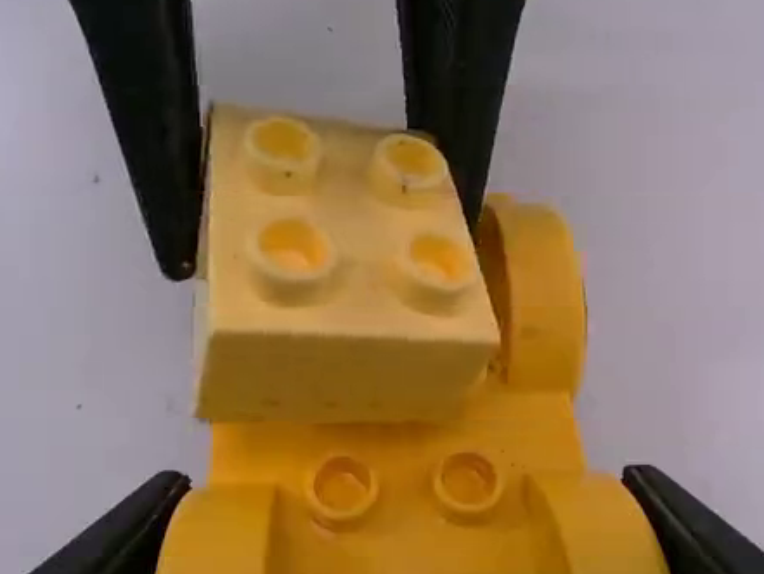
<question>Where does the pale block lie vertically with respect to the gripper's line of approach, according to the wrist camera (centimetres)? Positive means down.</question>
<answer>-3.8</answer>
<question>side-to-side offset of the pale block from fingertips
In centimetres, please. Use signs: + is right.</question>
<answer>-0.8</answer>
